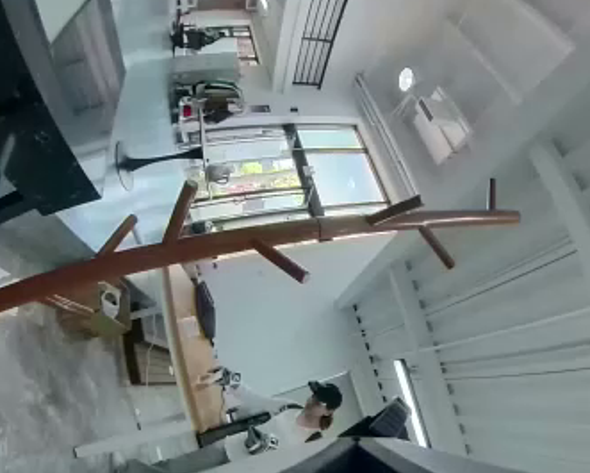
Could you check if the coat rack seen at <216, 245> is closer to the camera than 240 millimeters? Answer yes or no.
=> No.
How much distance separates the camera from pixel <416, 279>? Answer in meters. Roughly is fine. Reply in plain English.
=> Pixel <416, 279> is at a depth of 2.77 meters.
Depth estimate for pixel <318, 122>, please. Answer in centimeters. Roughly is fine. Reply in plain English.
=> In this image, the depth of pixel <318, 122> is roughly 705 centimeters.
